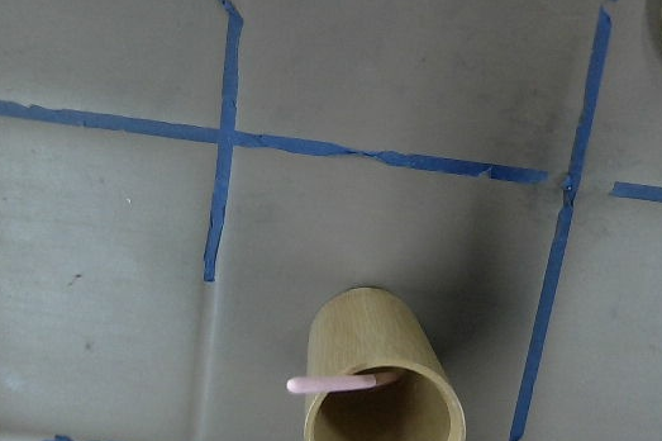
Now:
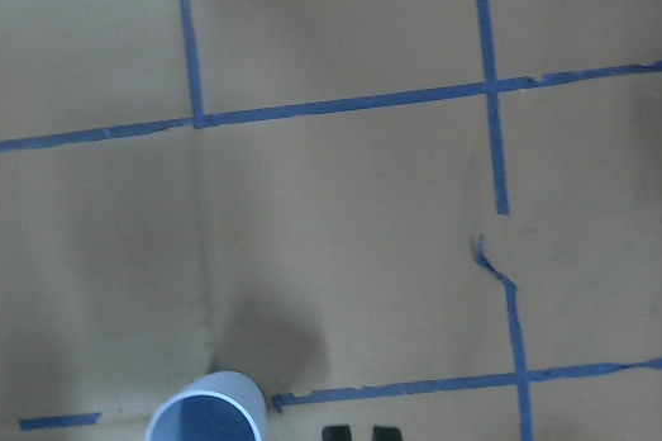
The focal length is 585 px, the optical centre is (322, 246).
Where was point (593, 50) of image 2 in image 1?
out of view
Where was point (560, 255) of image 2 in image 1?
out of view
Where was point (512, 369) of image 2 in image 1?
[216, 124]
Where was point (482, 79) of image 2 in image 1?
out of view
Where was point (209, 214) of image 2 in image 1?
out of view
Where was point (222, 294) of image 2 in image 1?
out of view
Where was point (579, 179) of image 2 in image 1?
out of view
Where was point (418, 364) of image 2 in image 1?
[104, 91]
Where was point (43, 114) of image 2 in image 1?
out of view
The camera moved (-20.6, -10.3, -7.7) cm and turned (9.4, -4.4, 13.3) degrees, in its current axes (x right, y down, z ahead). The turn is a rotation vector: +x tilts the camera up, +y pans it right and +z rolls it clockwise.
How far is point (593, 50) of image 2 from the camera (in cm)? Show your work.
In image 1: out of view, so can't triangulate
Depth ≈ 46.7 cm
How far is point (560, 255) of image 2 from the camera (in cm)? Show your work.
In image 1: out of view, so can't triangulate
Depth ≈ 47.6 cm
